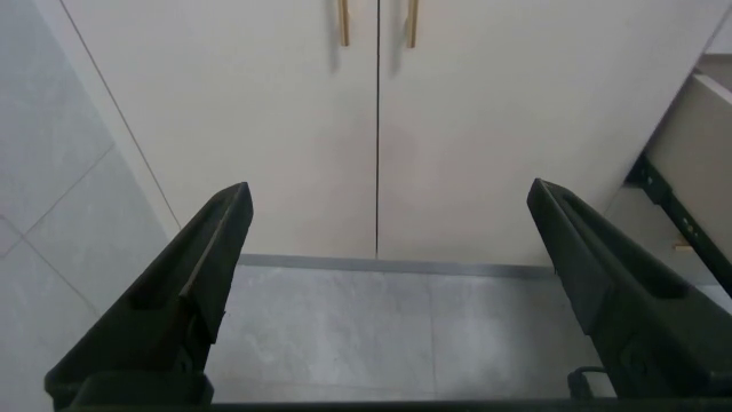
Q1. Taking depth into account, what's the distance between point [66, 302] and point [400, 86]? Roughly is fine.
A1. about 57 centimeters

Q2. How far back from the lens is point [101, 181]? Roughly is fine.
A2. about 59 centimeters

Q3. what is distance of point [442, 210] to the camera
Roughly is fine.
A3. about 68 centimeters

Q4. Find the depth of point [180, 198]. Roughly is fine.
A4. about 69 centimeters

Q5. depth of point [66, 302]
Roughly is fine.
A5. about 54 centimeters

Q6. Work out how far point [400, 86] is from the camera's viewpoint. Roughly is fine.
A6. about 51 centimeters

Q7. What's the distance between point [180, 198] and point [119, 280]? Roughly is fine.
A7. about 17 centimeters

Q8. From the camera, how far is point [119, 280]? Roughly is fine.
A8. about 64 centimeters

